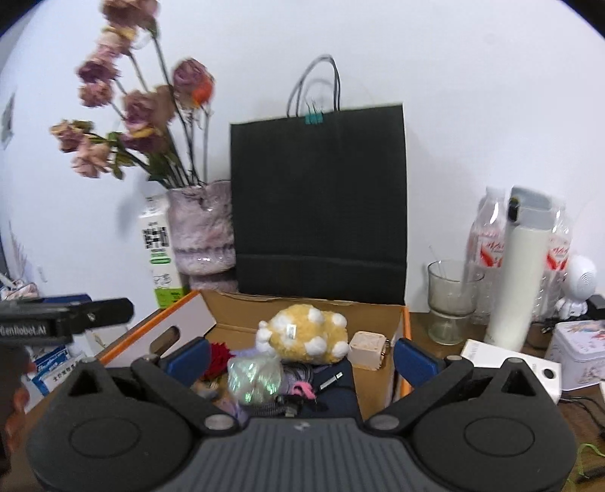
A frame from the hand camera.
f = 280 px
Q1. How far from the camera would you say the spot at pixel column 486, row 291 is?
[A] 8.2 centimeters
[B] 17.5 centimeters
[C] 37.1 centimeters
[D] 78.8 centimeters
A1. C

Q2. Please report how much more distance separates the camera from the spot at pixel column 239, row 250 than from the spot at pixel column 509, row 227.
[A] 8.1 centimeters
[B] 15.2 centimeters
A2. B

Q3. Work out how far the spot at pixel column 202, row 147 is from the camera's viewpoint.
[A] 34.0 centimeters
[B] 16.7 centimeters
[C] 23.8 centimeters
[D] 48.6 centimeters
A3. D

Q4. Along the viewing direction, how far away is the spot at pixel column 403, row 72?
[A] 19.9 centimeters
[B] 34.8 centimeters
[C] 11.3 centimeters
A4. B

